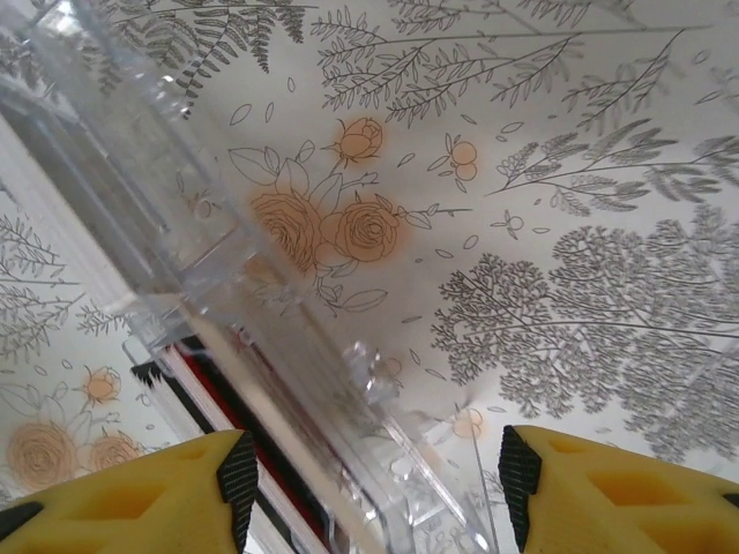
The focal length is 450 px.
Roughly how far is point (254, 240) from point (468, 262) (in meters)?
0.096

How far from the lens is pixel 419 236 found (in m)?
0.197

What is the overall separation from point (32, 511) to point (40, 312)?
202mm

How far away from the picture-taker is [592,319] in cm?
19.0

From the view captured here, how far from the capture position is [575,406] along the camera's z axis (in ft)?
0.638

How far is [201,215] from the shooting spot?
8.16 inches

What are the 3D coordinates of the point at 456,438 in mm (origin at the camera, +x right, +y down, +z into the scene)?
(38, 73, 203)

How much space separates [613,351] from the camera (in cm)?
19.0

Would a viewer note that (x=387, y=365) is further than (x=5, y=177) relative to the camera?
Yes

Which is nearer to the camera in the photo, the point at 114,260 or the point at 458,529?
the point at 114,260

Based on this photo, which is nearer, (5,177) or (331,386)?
(5,177)

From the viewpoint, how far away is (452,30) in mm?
187

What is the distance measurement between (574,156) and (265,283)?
14.4cm

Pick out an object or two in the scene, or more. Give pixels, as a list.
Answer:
- clear case (232, 266)

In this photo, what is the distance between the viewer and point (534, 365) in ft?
0.641

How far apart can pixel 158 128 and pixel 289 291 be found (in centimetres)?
9.7

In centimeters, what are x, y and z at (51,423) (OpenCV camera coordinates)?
(-16.5, 7.5, 22.9)

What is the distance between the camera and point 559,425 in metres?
0.196
